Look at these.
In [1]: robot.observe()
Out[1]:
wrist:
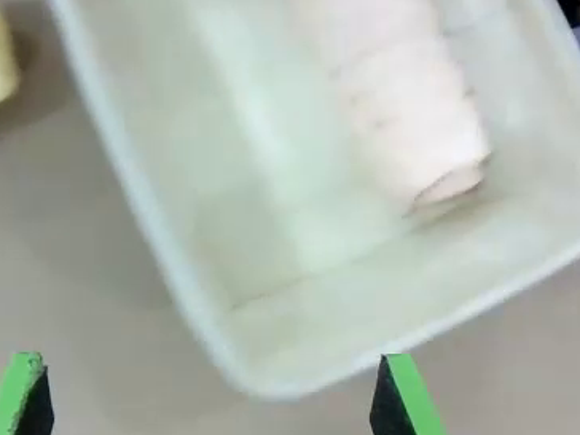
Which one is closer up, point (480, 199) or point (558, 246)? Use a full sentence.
Comparing point (480, 199) and point (558, 246), the smaller distance from the camera belongs to point (558, 246).
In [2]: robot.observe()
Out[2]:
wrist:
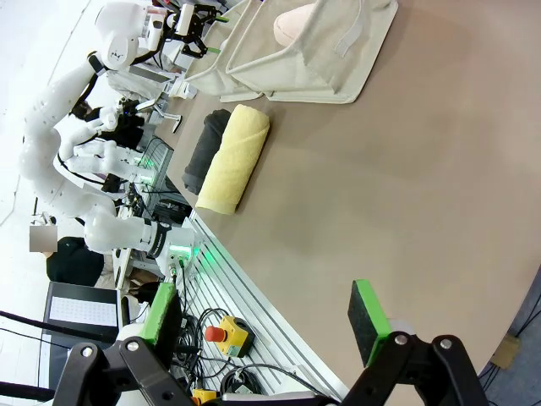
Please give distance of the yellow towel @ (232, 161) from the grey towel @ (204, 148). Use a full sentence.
The distance from the yellow towel @ (232, 161) to the grey towel @ (204, 148) is 161 millimetres.
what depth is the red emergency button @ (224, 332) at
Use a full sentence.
The red emergency button @ (224, 332) appears at a camera distance of 661 millimetres.
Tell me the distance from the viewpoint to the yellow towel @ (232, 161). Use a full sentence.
Along the camera's viewing axis, the yellow towel @ (232, 161) is 566 millimetres out.
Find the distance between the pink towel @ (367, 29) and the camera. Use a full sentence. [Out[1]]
The pink towel @ (367, 29) lies at roughly 294 millimetres from the camera.
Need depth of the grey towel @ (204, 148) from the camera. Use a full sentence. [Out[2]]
The scene depth at the grey towel @ (204, 148) is 692 millimetres.
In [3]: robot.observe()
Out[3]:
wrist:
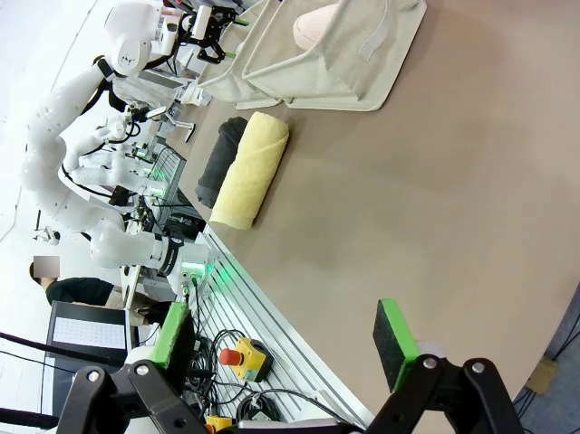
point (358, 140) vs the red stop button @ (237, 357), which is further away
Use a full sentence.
Of point (358, 140) and the red stop button @ (237, 357), the one sitting further away is the red stop button @ (237, 357).
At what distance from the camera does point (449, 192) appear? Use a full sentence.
The distance between the lens and point (449, 192) is 311 millimetres.
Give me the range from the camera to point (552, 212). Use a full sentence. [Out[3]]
The z-distance from the camera to point (552, 212) is 217 millimetres.
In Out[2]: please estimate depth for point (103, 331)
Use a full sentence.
Along the camera's viewing axis, point (103, 331) is 1042 millimetres out.
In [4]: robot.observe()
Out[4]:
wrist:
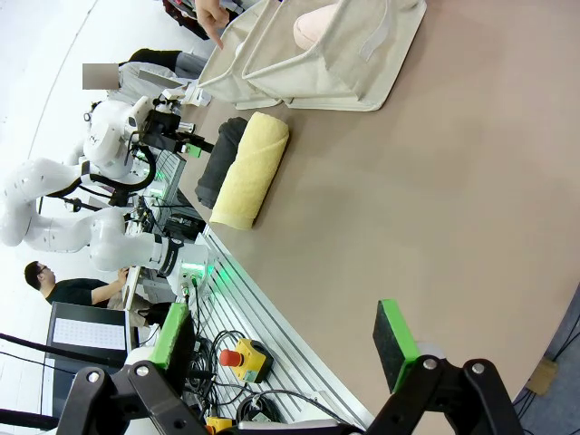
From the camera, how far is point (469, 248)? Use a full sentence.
The range from the camera to point (469, 248) is 277 millimetres.
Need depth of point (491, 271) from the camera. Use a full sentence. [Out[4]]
From the lens, point (491, 271) is about 253 millimetres away.
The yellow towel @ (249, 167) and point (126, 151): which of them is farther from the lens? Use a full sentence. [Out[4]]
Out of the yellow towel @ (249, 167) and point (126, 151), the one further from the camera is point (126, 151).
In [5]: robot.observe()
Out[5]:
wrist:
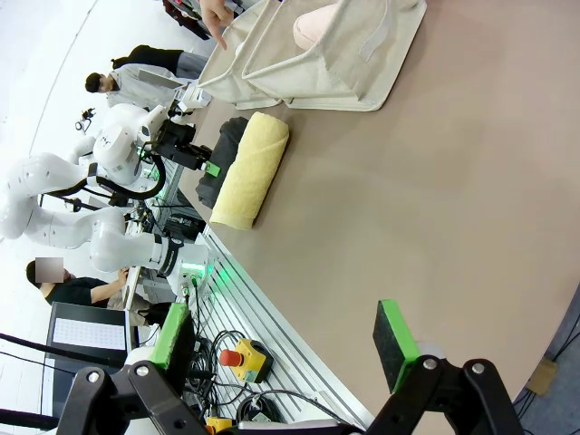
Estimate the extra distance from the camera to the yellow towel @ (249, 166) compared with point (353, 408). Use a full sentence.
The depth of the yellow towel @ (249, 166) minus the depth of point (353, 408) comes out to 87 millimetres.
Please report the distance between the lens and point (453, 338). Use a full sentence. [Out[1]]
Point (453, 338) lies at roughly 379 millimetres from the camera.
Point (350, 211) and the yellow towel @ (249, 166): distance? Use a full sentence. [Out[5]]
Taking depth into account, point (350, 211) and the yellow towel @ (249, 166) are 222 millimetres apart.
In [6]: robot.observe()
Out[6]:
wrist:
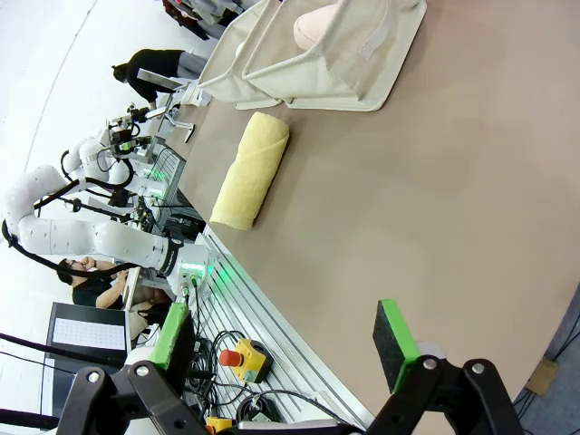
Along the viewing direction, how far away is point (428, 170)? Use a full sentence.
Point (428, 170) appears at a camera distance of 339 millimetres.
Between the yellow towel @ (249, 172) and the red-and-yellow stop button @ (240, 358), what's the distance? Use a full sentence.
Measured in 3D, the distance from the yellow towel @ (249, 172) to the red-and-yellow stop button @ (240, 358) is 392 millimetres.
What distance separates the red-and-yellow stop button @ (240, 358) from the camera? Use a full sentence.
The estimated depth of the red-and-yellow stop button @ (240, 358) from the camera is 661 millimetres.
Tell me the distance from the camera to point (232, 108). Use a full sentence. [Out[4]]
The distance between the camera and point (232, 108) comes out to 929 millimetres.
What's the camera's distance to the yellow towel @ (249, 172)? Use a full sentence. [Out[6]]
Relative to the camera, the yellow towel @ (249, 172) sits at a depth of 566 millimetres.
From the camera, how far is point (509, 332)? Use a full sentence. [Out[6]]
Relative to the camera, point (509, 332) sits at a depth of 224 millimetres.
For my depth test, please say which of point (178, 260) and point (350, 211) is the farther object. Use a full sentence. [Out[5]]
Out of point (178, 260) and point (350, 211), the one further from the camera is point (178, 260).
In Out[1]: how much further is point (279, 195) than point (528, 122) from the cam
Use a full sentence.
The depth gap between point (528, 122) and the farther point (279, 195) is 60 millimetres.
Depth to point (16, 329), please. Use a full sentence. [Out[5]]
Along the camera's viewing axis, point (16, 329) is 2791 millimetres out.
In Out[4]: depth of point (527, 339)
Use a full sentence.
Looking through the camera, point (527, 339) is about 207 millimetres away.
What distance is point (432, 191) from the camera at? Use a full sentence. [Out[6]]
The estimated depth of point (432, 191) from the camera is 328 millimetres.
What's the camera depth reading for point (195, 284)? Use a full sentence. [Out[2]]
Point (195, 284) appears at a camera distance of 996 millimetres.
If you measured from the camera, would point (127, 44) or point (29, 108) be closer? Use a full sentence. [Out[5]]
For point (127, 44) versus point (29, 108), closer to the camera is point (29, 108).
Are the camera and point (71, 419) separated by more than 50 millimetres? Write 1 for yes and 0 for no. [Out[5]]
1
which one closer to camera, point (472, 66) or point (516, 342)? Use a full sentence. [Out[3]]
Of point (472, 66) and point (516, 342), the one in front from the camera's view is point (516, 342).
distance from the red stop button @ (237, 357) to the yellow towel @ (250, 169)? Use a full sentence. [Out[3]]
The distance from the red stop button @ (237, 357) to the yellow towel @ (250, 169) is 394 millimetres.
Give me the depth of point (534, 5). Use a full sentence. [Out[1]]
Seen from the camera, point (534, 5) lies at a depth of 259 millimetres.
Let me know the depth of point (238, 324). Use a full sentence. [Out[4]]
The distance between the camera and point (238, 324) comes out to 829 millimetres.
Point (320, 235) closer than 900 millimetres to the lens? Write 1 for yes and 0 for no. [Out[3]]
1
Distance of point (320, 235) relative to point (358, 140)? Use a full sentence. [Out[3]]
Taking depth into account, point (358, 140) and point (320, 235) are 145 millimetres apart.
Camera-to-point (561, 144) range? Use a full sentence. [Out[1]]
Point (561, 144) lies at roughly 280 millimetres from the camera.
